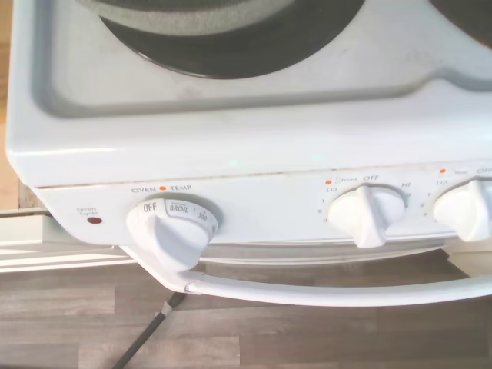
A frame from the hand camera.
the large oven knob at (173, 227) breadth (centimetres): 5
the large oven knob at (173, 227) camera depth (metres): 0.30
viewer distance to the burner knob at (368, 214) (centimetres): 29
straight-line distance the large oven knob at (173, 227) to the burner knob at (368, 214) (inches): 5
